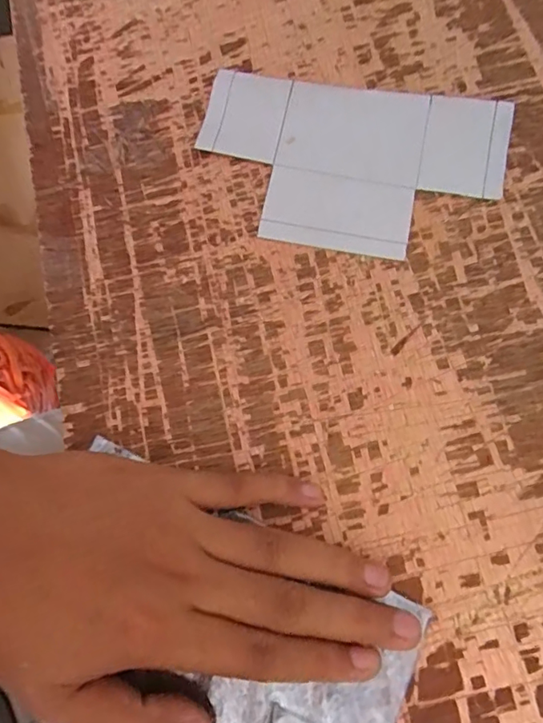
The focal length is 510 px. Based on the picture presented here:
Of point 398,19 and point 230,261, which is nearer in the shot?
point 230,261

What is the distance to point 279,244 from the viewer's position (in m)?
0.278

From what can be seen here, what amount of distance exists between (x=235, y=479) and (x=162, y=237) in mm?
139

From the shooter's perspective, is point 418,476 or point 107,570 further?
point 418,476

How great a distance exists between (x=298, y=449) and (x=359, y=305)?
0.081 metres

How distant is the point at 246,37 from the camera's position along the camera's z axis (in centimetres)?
32.2

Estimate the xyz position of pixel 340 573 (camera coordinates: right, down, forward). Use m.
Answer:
(0.029, 0.089, 0.212)

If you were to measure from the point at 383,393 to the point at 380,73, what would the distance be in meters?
0.199

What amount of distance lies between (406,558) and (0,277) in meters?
1.233

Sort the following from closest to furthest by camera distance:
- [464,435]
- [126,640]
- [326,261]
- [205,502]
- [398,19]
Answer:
[126,640]
[205,502]
[464,435]
[326,261]
[398,19]

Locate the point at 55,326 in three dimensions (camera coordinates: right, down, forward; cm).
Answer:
(-11.2, -1.8, 26.7)

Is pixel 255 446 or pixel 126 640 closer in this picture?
pixel 126 640

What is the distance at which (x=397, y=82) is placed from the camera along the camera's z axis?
31.0 centimetres

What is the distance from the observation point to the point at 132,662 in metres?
0.189

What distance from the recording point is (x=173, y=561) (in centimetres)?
20.2

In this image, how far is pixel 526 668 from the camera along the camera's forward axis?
21.2 cm

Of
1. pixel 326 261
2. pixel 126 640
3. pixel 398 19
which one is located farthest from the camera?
pixel 398 19

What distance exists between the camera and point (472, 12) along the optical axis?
12.78 inches

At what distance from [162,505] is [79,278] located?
0.445 feet

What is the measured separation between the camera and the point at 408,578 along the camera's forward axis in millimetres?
225

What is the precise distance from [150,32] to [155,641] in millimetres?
342

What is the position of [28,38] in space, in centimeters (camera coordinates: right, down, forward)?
(-15.2, -20.1, 32.2)

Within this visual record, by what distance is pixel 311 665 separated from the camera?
0.201 meters
